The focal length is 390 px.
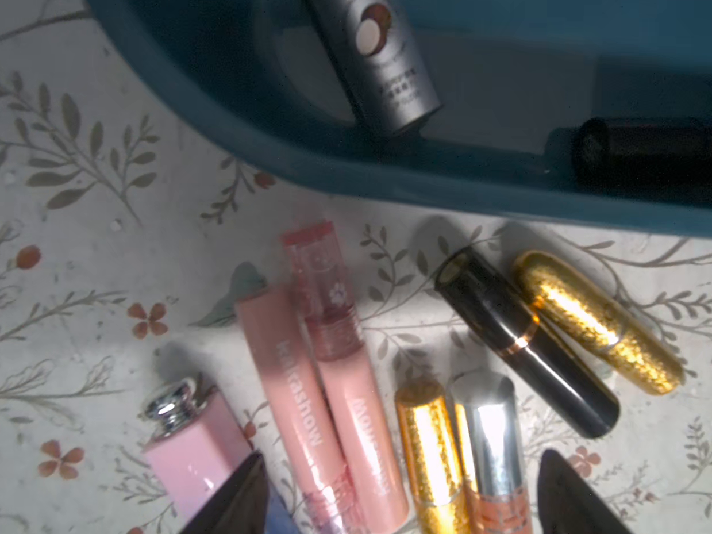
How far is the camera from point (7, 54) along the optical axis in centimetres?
12.2

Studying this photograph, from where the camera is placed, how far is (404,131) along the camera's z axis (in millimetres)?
113

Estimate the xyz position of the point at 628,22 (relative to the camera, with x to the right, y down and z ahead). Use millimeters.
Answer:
(91, -77, 117)

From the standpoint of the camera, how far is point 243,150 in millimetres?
65

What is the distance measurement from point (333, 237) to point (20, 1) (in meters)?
0.108

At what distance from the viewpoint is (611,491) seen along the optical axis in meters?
0.154

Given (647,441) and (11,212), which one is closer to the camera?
(11,212)

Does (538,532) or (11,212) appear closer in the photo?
(11,212)

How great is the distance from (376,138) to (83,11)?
0.092m

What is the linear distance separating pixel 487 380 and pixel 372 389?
0.042 meters

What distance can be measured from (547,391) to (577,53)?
0.106 meters

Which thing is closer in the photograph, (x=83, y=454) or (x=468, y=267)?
(x=468, y=267)

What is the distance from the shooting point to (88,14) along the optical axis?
0.121m

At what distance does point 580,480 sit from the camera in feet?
0.261

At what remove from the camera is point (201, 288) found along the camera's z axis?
0.136 metres

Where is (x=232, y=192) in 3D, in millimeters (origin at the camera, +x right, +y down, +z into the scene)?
(-39, -23, 130)

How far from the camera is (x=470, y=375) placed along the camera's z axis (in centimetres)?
14.1

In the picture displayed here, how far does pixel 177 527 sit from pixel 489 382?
0.122 metres

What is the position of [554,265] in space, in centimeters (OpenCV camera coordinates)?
(6.6, -0.1, 12.1)

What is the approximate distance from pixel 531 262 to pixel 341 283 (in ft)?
0.206

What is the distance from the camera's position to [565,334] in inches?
5.43
